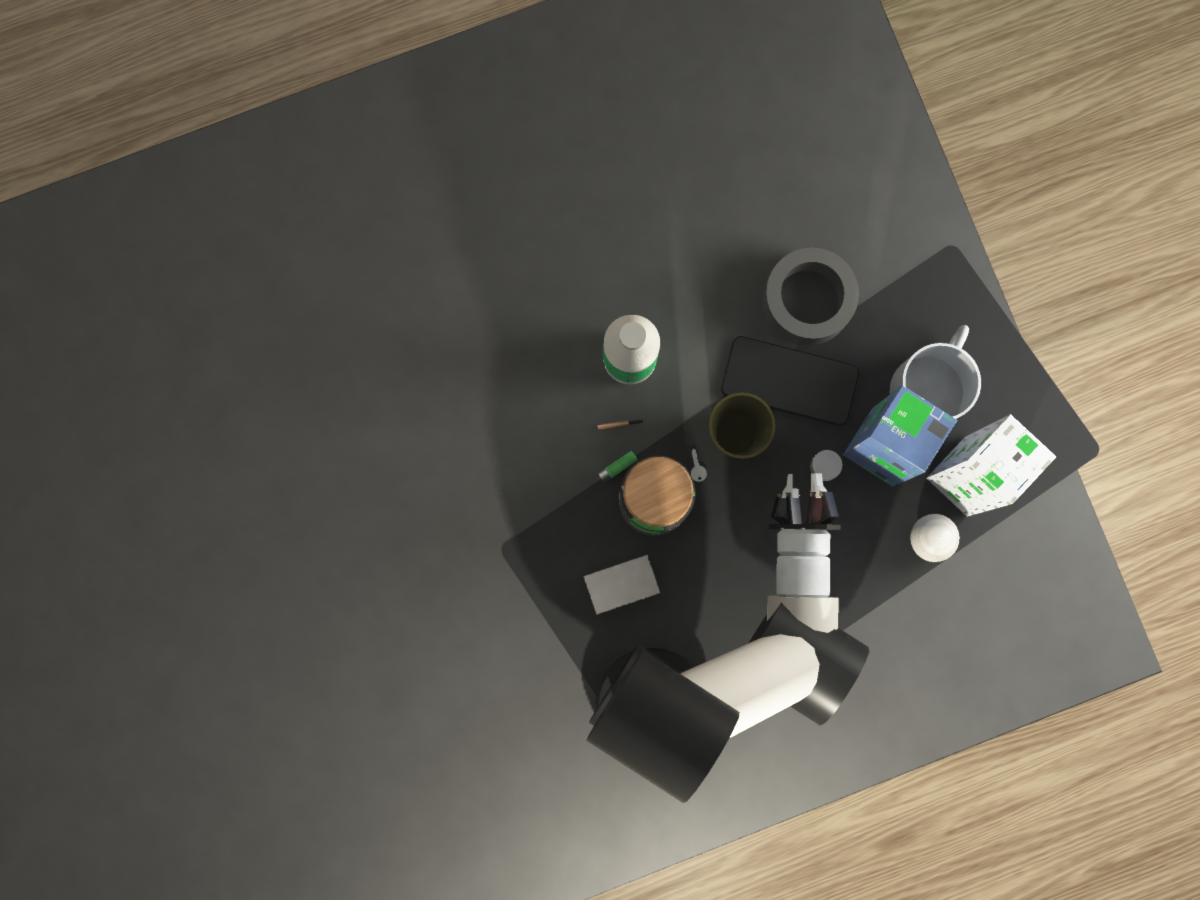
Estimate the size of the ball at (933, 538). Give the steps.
Physical span ≈ 5.5 cm
Opposite edges: (910, 538), (958, 538)
Span in pixels = 958 − 910 = 48 px
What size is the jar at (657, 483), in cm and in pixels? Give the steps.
Physical span ≈ 9.0 cm
Opposite edges: (657, 455), (657, 534)
Span in pixels = 534 − 455 = 79 px
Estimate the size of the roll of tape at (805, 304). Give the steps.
Physical span ≈ 11.9 cm
Opposite edges: (788, 340), (832, 253)
Span in pixels = √((832 − 788)² + (340 − 253)²) = 97 px
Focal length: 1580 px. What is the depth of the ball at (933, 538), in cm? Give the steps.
Depth = focal length × physical span ÷ span in pixels = 1580 × 5.5 ÷ 48 = 181.0 cm
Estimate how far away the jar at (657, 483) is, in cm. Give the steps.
Depth = focal length × physical span ÷ span in pixels = 1580 × 9.0 ÷ 79 = 180.0 cm
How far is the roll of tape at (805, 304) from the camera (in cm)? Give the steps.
Depth = focal length × physical span ÷ span in pixels = 1580 × 11.9 ÷ 97 = 193.8 cm
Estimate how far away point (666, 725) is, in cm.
150.1
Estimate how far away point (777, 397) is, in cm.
192.7
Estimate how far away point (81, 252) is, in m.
1.954
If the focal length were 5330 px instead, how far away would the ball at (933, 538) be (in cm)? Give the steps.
Depth = focal length × physical span ÷ span in pixels = 5330 × 5.5 ÷ 48 = 610.7 cm
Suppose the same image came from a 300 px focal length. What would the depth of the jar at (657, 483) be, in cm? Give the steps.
Depth = focal length × physical span ÷ span in pixels = 300 × 9.0 ÷ 79 = 34.2 cm
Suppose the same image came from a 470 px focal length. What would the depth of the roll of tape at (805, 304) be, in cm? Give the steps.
Depth = focal length × physical span ÷ span in pixels = 470 × 11.9 ÷ 97 = 57.7 cm
